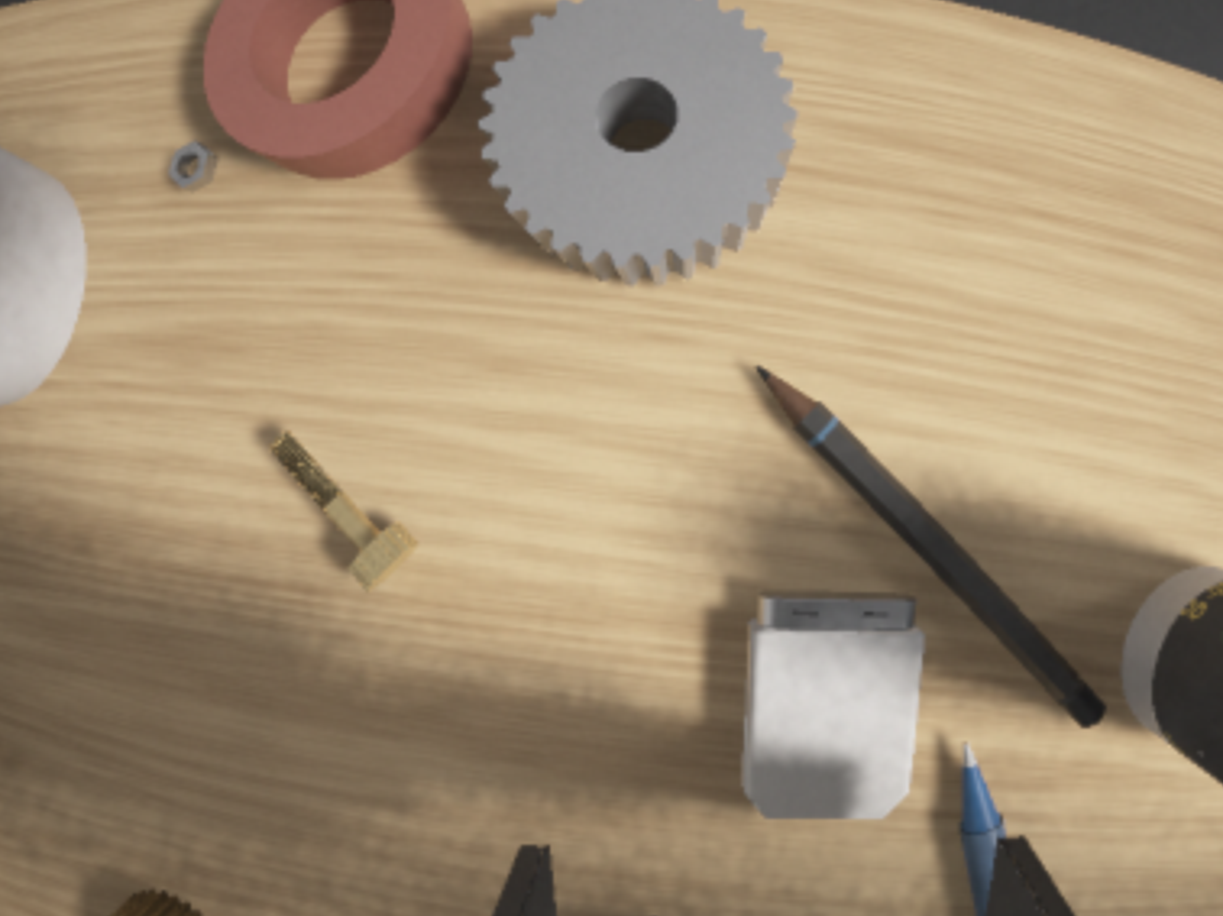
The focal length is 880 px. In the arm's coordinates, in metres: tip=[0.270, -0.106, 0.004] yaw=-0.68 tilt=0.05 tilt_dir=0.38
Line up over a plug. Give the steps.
Plug: at (829, 703)
Where the gripper would land: (761, 801)
Offset right in the image ≈ 0.012 m
Offset up in the image ≈ 0.026 m
Image right, in the arm's axes = (cos(yaw), sin(yaw)) = (cos(-0.68), sin(-0.68)) = (0.778, -0.629)
Image up, in the arm's axes = (-sin(yaw), cos(yaw)) = (0.629, 0.778)
Move = offset right · image right + offset up · image up = 0.012 · (0.778, -0.629) + 0.026 · (0.629, 0.778) = (0.026, 0.013) m
New position = tip + move = (0.270, -0.106) + (0.026, 0.013) = (0.296, -0.093) m
Length of the move = √(0.026² + 0.013²) = 0.029 m
Lined up before the move (within 0.02 m)? 0.029 ≥ 0.02, so no
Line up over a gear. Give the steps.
Gear: at (619, 85)
Where the gripper would land: (761, 801)
Offset right in the image ≈ -0.027 m
Offset up in the image ≈ 0.143 m
Image right, in the arm's axes = (cos(yaw), sin(yaw)) = (cos(-0.68), sin(-0.68)) = (0.778, -0.629)
Image up, in the arm's axes = (-sin(yaw), cos(yaw)) = (0.629, 0.778)
Move = offset right · image right + offset up · image up = -0.027 · (0.778, -0.629) + 0.143 · (0.629, 0.778) = (0.069, 0.128) m
New position = tip + move = (0.270, -0.106) + (0.069, 0.128) = (0.339, 0.022) m
Length of the move = √(0.069² + 0.128²) = 0.145 m
Lined up before the move (within 0.02 m)? 0.145 ≥ 0.02, so no
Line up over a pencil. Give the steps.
Pencil: at (936, 548)
Where the gripper would land: (761, 801)
Offset right in the image ≈ 0.034 m
Offset up in the image ≈ 0.056 m
Image right, in the arm's axes = (cos(yaw), sin(yaw)) = (cos(-0.68), sin(-0.68)) = (0.778, -0.629)
Image up, in the arm's axes = (-sin(yaw), cos(yaw)) = (0.629, 0.778)
Move = offset right · image right + offset up · image up = 0.034 · (0.778, -0.629) + 0.056 · (0.629, 0.778) = (0.062, 0.022) m
New position = tip + move = (0.270, -0.106) + (0.062, 0.022) = (0.332, -0.084) m
Length of the move = √(0.062² + 0.022²) = 0.066 m
Lined up before the move (within 0.02 m)? 0.066 ≥ 0.02, so no
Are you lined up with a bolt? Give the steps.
Bolt: at (338, 506)
Where the gripper would land: (761, 801)
Offset right in the image ≈ -0.085 m
Offset up in the image ≈ 0.067 m
Image right, in the arm's axes = (cos(yaw), sin(yaw)) = (cos(-0.68), sin(-0.68)) = (0.778, -0.629)
Image up, in the arm's axes = (-sin(yaw), cos(yaw)) = (0.629, 0.778)
Move = offset right · image right + offset up · image up = -0.085 · (0.778, -0.629) + 0.067 · (0.629, 0.778) = (-0.024, 0.106) m
New position = tip + move = (0.270, -0.106) + (-0.024, 0.106) = (0.246, 0.000) m
Length of the move = √((-0.024)² + 0.106²) = 0.109 m
Lined up (within 0.02 m)? 0.109 ≥ 0.02, so no
